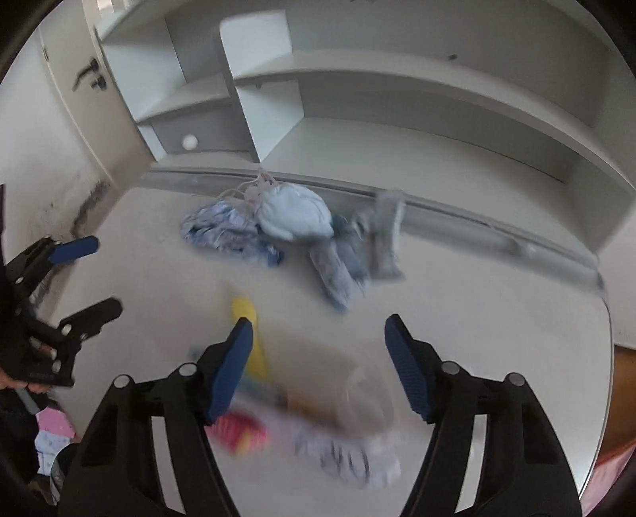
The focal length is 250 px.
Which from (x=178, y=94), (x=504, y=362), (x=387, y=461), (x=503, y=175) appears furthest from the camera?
(x=178, y=94)

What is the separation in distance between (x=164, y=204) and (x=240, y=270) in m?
0.191

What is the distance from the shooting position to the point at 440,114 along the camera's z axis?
0.276 meters

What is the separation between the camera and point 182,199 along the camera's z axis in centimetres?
28.9

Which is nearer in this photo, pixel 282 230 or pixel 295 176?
pixel 282 230

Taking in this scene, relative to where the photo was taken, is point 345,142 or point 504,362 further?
point 345,142

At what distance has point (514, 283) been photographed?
0.175 m

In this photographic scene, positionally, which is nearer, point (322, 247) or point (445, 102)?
point (322, 247)

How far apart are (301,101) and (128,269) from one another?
36.0 cm

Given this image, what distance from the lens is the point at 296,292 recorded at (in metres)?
0.199

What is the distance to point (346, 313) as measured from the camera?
18.4 cm

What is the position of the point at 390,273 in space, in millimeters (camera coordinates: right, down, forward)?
(59, 10, 197)

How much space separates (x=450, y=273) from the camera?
0.624ft

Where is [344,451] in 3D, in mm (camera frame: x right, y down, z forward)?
(14, 108, 108)

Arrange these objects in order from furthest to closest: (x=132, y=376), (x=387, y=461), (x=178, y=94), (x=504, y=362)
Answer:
(x=178, y=94), (x=132, y=376), (x=504, y=362), (x=387, y=461)

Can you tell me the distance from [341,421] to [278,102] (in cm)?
36.5

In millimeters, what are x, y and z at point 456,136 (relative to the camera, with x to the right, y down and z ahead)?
(206, -189, 292)

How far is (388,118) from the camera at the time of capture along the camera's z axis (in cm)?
31.7

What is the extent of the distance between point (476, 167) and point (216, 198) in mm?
340

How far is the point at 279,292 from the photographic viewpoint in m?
0.201

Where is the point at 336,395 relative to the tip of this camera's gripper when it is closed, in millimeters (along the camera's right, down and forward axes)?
(11, 57, 24)

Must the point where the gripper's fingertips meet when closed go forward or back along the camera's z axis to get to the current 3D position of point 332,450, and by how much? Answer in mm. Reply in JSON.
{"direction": "back", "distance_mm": 19}

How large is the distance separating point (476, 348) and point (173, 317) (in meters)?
0.266

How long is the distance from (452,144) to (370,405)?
13.55 inches

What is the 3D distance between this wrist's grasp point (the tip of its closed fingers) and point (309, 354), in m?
0.053

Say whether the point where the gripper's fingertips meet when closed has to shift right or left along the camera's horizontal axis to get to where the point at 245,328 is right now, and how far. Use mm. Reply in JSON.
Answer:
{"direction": "left", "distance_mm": 36}

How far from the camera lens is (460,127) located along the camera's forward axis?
10.89 inches
